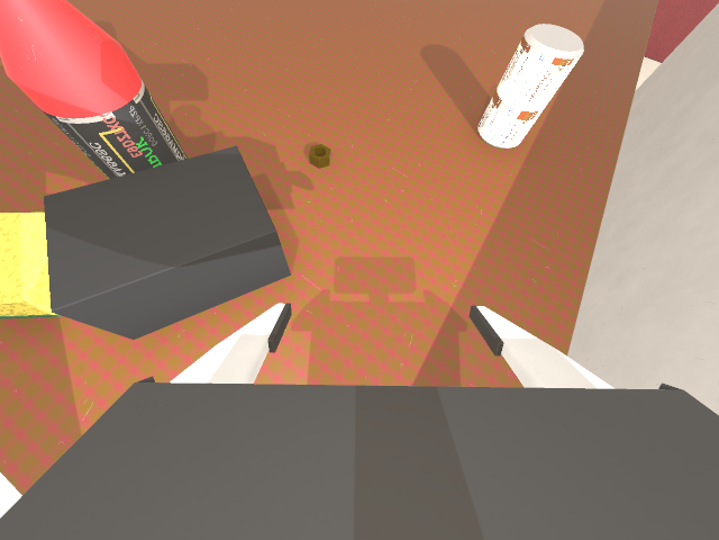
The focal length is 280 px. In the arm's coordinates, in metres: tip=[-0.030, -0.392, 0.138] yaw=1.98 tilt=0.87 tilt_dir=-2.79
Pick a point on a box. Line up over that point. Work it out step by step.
Box: pixel (160, 244)
Going straight down, the gripper lands at: (358, 358)
Error right in the picture ≈ -0.150 m
Error up in the picture ≈ 0.063 m
Picture right, in the arm's axes = (cos(yaw), sin(yaw)) = (cos(1.98), sin(1.98)) = (-0.398, 0.917)
Picture up, in the arm's axes = (-sin(yaw), cos(yaw)) = (-0.917, -0.398)
Move = error right * picture right + error up * picture up = -0.150 * (-0.398, 0.917) + 0.063 * (-0.917, -0.398) = (0.002, -0.163) m
New position = tip + move = (-0.030, -0.392) + (0.002, -0.163) = (-0.028, -0.555) m
Length of the move = sqrt(0.002^2 + (-0.163)^2) = 0.163 m
Lined up before moving (within 0.02 m)? 0.163 >= 0.02, so no
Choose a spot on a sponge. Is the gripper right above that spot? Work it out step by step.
Sponge: pixel (24, 267)
Going straight down, the gripper lands at: (358, 358)
Error right in the picture ≈ -0.279 m
Error up in the picture ≈ 0.059 m
Picture right, in the arm's axes = (cos(yaw), sin(yaw)) = (cos(1.98), sin(1.98)) = (-0.398, 0.917)
Picture up, in the arm's axes = (-sin(yaw), cos(yaw)) = (-0.917, -0.398)
Move = error right * picture right + error up * picture up = -0.279 * (-0.398, 0.917) + 0.059 * (-0.917, -0.398) = (0.057, -0.279) m
New position = tip + move = (-0.030, -0.392) + (0.057, -0.279) = (0.027, -0.671) m
Length of the move = sqrt(0.057^2 + (-0.279)^2) = 0.285 m
Lined up (within 0.02 m)? 0.285 >= 0.02, so no
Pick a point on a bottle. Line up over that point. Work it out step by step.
Bottle: pixel (84, 86)
Going straight down, the gripper lands at: (358, 358)
Error right in the picture ≈ -0.193 m
Error up in the picture ≈ 0.146 m
Picture right, in the arm's axes = (cos(yaw), sin(yaw)) = (cos(1.98), sin(1.98)) = (-0.398, 0.917)
Picture up, in the arm's axes = (-sin(yaw), cos(yaw)) = (-0.917, -0.398)
Move = error right * picture right + error up * picture up = -0.193 * (-0.398, 0.917) + 0.146 * (-0.917, -0.398) = (-0.057, -0.235) m
New position = tip + move = (-0.030, -0.392) + (-0.057, -0.235) = (-0.087, -0.627) m
Length of the move = sqrt((-0.057)^2 + (-0.235)^2) = 0.242 m
Lined up before moving (within 0.02 m)? 0.242 >= 0.02, so no
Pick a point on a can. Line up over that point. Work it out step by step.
Can: pixel (529, 83)
Going straight down, the gripper lands at: (358, 358)
Error right in the picture ≈ 0.189 m
Error up in the picture ≈ 0.297 m
Picture right, in the arm's axes = (cos(yaw), sin(yaw)) = (cos(1.98), sin(1.98)) = (-0.398, 0.917)
Picture up, in the arm's axes = (-sin(yaw), cos(yaw)) = (-0.917, -0.398)
Move = error right * picture right + error up * picture up = 0.189 * (-0.398, 0.917) + 0.297 * (-0.917, -0.398) = (-0.348, 0.055) m
New position = tip + move = (-0.030, -0.392) + (-0.348, 0.055) = (-0.378, -0.337) m
Length of the move = sqrt((-0.348)^2 + 0.055^2) = 0.352 m
Lined up before moving (within 0.02 m)? 0.352 >= 0.02, so no
